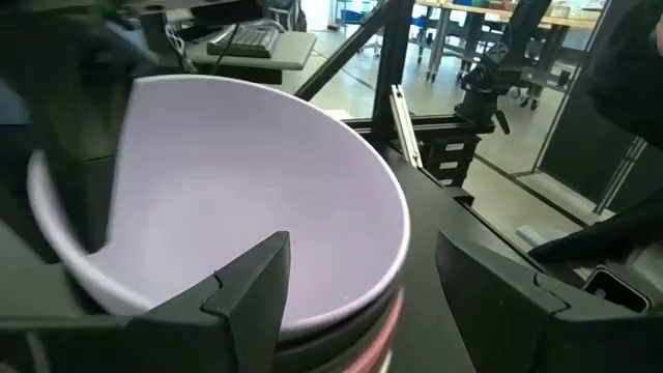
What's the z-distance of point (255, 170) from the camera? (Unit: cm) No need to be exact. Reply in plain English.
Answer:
The distance from the camera to point (255, 170) is 21cm.
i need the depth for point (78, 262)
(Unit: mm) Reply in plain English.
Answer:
The distance between the lens and point (78, 262) is 96mm.
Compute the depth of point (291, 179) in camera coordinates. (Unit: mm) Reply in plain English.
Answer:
Point (291, 179) appears at a camera distance of 215mm.
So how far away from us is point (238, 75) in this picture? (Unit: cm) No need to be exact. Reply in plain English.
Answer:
Point (238, 75) sits 86cm from the camera.
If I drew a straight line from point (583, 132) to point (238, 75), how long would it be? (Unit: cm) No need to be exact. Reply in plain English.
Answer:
The direct distance between point (583, 132) and point (238, 75) works out to 249cm.
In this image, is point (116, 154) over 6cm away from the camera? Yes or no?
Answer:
Yes
